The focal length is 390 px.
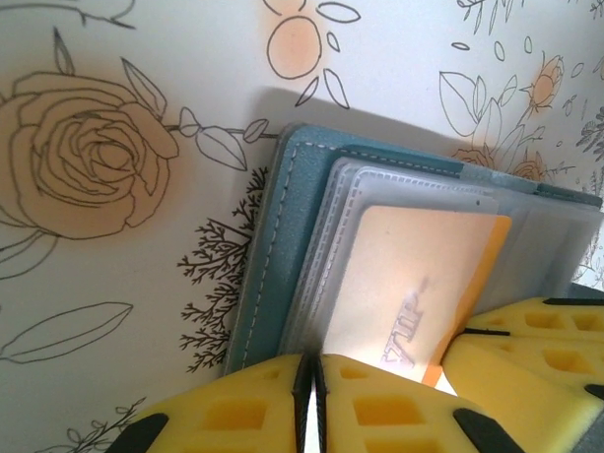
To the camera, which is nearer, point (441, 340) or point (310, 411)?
point (310, 411)

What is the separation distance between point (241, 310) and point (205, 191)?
0.091 ft

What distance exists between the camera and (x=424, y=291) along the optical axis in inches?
3.91

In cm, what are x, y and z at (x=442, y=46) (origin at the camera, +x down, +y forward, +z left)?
(-4.6, 9.7, -3.6)

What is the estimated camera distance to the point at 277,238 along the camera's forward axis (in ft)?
0.254

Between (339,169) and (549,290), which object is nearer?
(339,169)

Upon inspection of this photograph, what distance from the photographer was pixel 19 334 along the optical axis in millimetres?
63

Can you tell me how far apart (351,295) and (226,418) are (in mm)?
36

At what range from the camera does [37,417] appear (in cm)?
6.9

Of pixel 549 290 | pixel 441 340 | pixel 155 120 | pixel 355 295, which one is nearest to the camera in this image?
pixel 155 120

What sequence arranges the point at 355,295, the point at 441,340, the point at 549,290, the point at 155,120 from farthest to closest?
the point at 549,290
the point at 441,340
the point at 355,295
the point at 155,120

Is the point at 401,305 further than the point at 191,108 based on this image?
Yes

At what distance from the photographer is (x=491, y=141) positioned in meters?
0.124

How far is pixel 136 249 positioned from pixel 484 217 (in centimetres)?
8.3

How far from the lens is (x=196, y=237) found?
2.97 inches

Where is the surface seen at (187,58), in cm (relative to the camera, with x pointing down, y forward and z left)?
(-2.8, 6.4, 1.9)

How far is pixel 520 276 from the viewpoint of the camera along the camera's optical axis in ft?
0.409

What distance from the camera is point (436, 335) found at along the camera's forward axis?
112 mm

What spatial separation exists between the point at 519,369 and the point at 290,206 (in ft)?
0.246

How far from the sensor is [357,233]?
0.261 ft

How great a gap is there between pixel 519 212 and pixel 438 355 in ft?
0.160

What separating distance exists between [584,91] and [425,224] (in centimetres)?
11.6

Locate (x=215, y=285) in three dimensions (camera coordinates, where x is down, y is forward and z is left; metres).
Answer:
(0.012, 0.081, 0.018)
